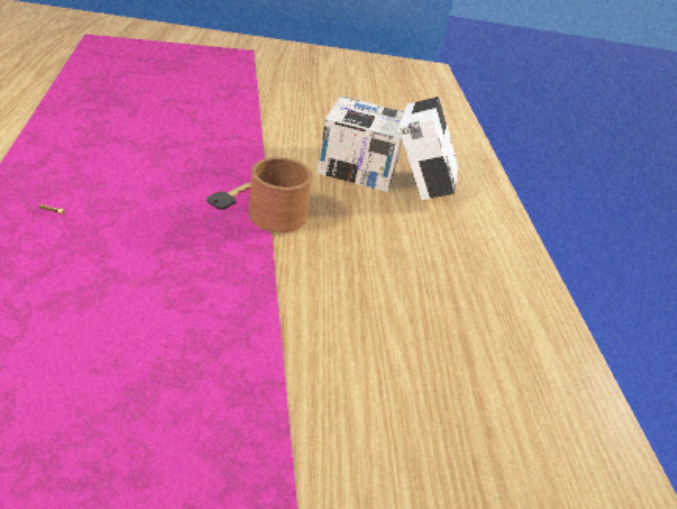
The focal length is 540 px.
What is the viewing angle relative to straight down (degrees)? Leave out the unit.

51

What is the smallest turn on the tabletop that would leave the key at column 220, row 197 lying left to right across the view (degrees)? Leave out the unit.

55

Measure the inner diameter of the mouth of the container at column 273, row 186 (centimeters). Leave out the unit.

3.9

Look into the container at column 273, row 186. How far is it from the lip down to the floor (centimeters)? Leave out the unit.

3.4

